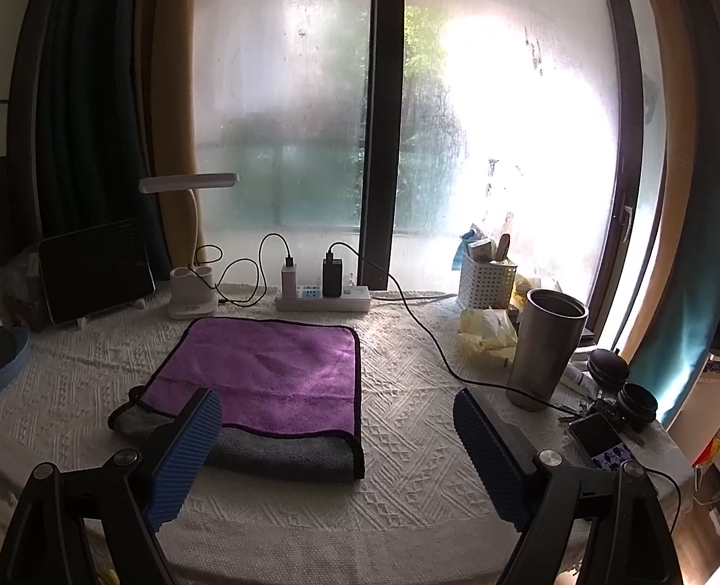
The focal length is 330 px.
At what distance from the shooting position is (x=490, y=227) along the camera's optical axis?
819 mm

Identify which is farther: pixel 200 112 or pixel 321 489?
pixel 200 112

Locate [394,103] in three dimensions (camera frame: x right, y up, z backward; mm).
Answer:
(83, 426, -655)

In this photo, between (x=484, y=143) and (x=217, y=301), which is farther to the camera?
(x=484, y=143)

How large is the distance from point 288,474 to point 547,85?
1022 millimetres

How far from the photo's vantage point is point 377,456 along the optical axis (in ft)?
1.070

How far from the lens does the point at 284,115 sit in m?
0.681

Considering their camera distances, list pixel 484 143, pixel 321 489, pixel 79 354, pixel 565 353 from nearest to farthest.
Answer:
pixel 321 489 → pixel 565 353 → pixel 79 354 → pixel 484 143

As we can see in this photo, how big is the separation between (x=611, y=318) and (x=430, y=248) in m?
0.791

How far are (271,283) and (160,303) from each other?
312mm

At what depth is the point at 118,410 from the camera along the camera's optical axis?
28.9 centimetres

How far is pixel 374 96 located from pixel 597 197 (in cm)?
74.1

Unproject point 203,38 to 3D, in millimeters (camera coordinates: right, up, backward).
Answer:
(-371, 636, -561)

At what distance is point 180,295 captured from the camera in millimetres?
581

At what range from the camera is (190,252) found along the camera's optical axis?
0.651 metres

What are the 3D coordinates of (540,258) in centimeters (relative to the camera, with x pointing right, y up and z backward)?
(53.9, 10.4, -87.0)

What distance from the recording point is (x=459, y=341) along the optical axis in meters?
0.492

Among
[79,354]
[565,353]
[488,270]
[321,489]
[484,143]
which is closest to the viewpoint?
[321,489]

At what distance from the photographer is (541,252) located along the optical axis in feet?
2.830

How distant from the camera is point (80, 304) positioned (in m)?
0.472

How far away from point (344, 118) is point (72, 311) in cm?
73.1

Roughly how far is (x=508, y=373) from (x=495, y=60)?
745mm

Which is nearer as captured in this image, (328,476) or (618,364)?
(328,476)
